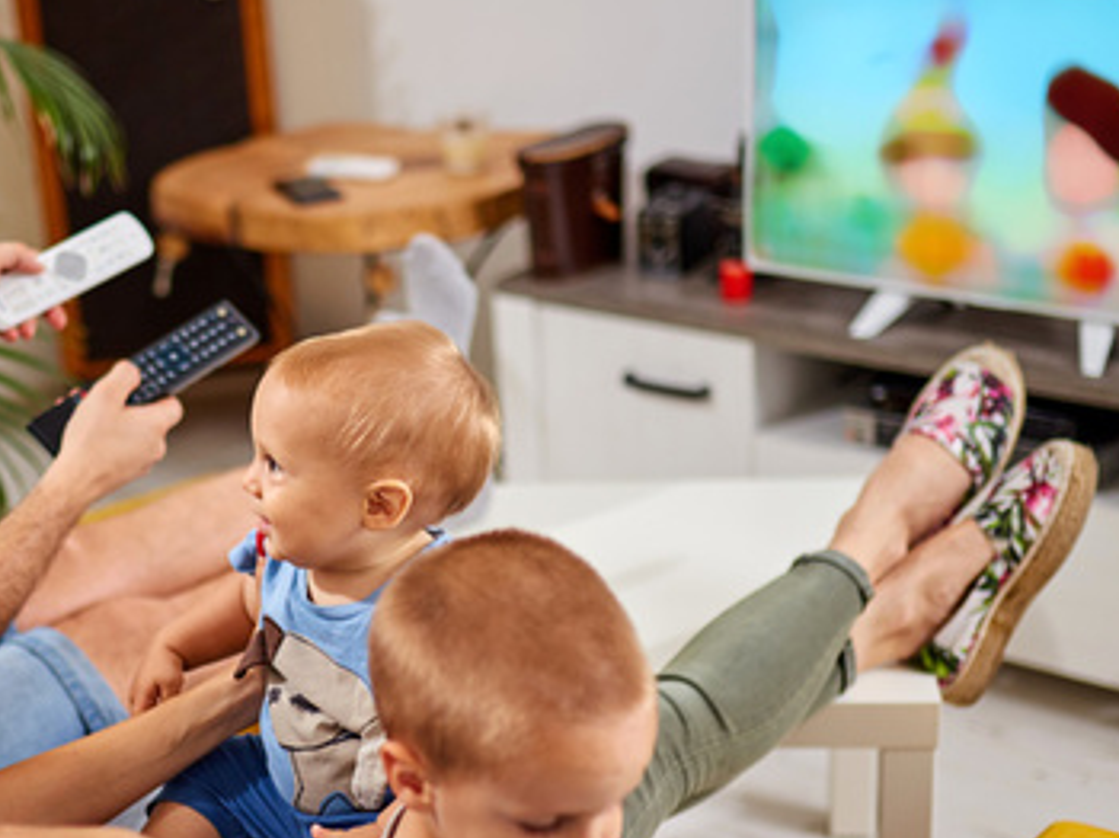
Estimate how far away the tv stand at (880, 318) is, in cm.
286.7
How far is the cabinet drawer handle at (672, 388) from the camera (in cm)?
303.0
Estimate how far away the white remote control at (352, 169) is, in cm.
336.9
